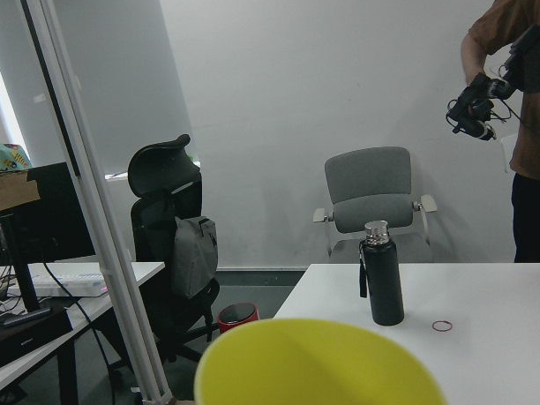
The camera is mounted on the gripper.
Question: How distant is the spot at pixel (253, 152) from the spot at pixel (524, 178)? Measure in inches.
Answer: Approx. 59.5 in.

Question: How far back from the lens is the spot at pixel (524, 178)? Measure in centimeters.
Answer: Approx. 109.4 cm.

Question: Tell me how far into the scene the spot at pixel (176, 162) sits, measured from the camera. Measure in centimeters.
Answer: Approx. 175.3 cm.

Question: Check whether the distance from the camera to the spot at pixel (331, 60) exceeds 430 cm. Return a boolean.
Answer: False

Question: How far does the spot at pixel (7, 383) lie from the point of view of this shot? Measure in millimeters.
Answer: Approx. 991 mm.

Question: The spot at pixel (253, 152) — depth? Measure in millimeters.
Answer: Approx. 2368 mm.

